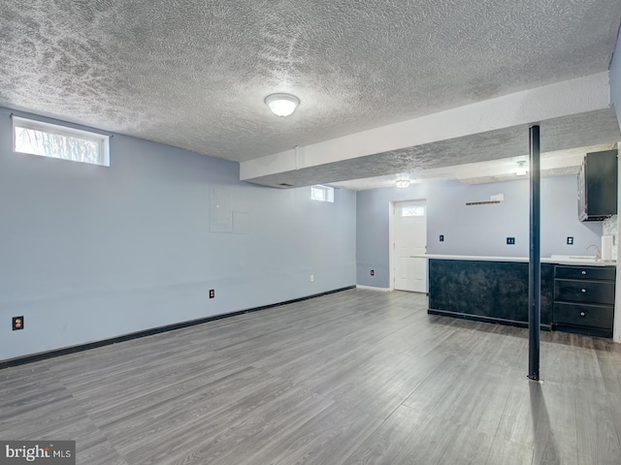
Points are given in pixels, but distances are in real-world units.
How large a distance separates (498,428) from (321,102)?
2839 millimetres

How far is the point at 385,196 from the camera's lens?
7.29 metres

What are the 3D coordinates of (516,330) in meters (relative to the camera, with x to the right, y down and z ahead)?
(2.81, 1.34, 4.16)

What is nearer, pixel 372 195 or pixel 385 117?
pixel 385 117

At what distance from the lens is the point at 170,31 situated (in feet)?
6.00

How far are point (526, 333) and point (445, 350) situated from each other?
144cm

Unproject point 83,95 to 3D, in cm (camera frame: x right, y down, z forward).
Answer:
(-197, -119, 265)

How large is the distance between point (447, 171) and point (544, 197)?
1641 mm

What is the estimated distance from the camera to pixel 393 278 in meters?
7.30

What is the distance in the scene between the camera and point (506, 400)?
2.36 metres

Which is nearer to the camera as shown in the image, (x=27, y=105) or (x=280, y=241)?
(x=27, y=105)

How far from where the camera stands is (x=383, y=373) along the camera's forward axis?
2.85 meters

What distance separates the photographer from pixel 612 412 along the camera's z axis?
2.21 metres

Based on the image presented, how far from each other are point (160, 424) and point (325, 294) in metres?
4.89

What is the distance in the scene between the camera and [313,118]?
3.15 m

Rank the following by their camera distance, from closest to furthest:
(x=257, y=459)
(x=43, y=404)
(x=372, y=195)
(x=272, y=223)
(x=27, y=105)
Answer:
1. (x=257, y=459)
2. (x=43, y=404)
3. (x=27, y=105)
4. (x=272, y=223)
5. (x=372, y=195)

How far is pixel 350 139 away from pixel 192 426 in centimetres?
316

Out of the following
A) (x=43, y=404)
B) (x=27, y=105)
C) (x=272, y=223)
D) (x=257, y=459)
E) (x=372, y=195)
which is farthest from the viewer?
(x=372, y=195)

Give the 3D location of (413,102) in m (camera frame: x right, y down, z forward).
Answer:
(0.94, -1.18, 2.77)

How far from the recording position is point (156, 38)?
1890mm

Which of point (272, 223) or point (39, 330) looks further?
point (272, 223)

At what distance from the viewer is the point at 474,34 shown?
185 centimetres

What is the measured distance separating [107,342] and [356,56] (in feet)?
12.9
